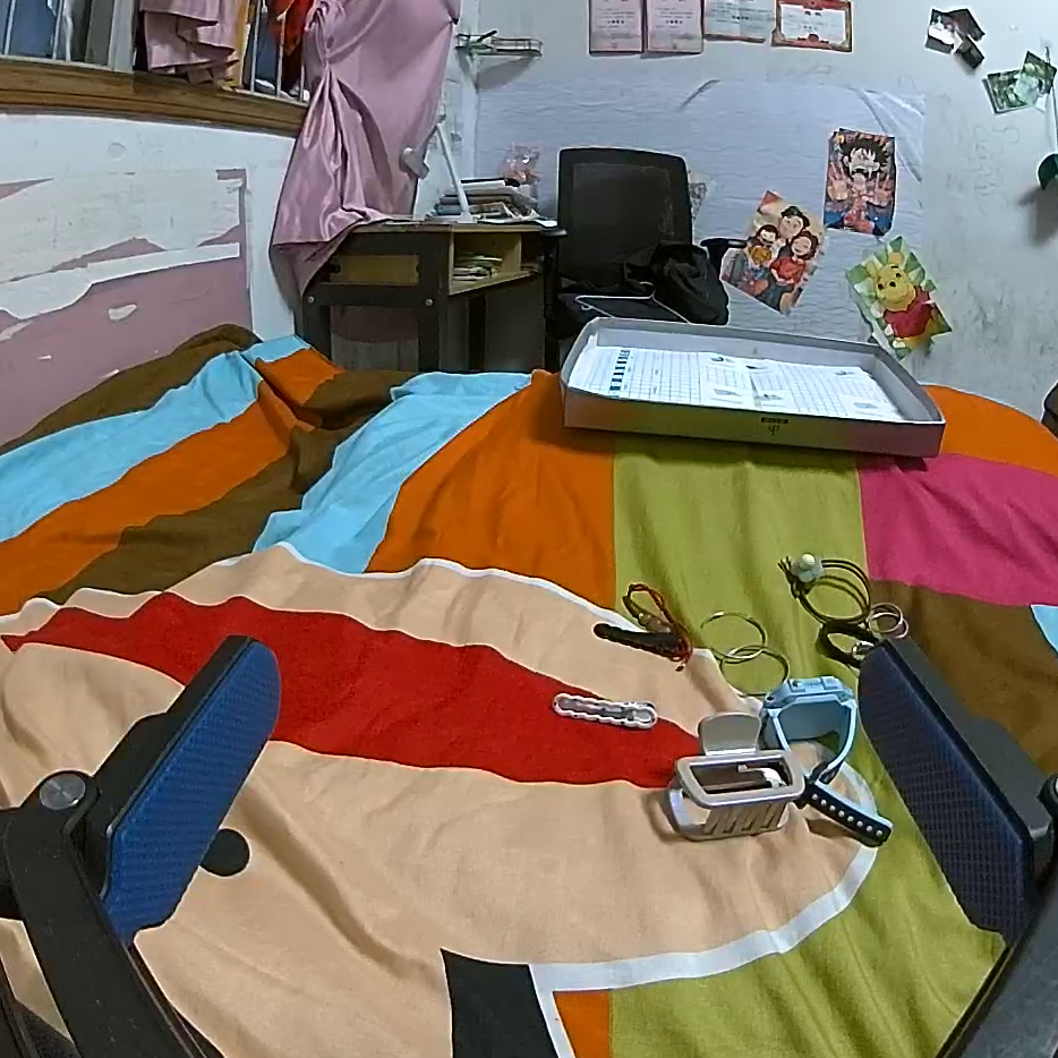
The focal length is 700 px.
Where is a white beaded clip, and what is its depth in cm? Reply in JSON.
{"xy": [628, 715], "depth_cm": 36.1}
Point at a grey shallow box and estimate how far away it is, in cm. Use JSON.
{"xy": [918, 434], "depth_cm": 55.2}
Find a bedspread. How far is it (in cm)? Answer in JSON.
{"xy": [464, 924], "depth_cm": 22.6}
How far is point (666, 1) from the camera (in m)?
2.12
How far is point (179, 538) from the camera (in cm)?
61.6
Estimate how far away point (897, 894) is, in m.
0.24
